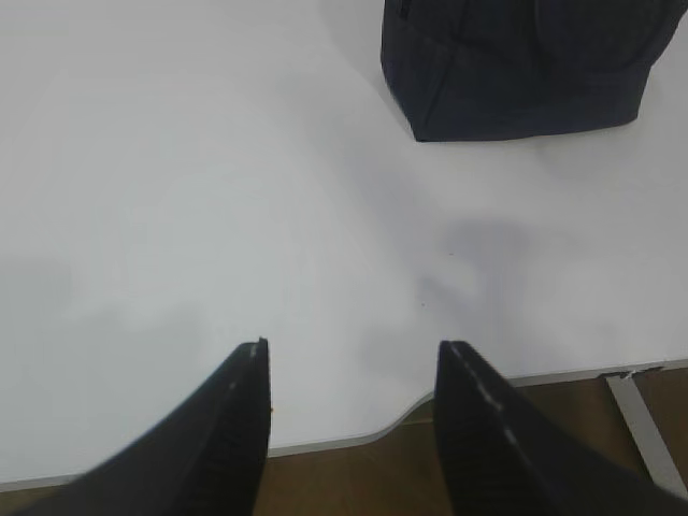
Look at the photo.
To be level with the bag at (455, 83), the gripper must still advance three hundred twenty-eight millimetres.
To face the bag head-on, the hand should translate eighty-two millimetres to the right and thirty-nine millimetres up.
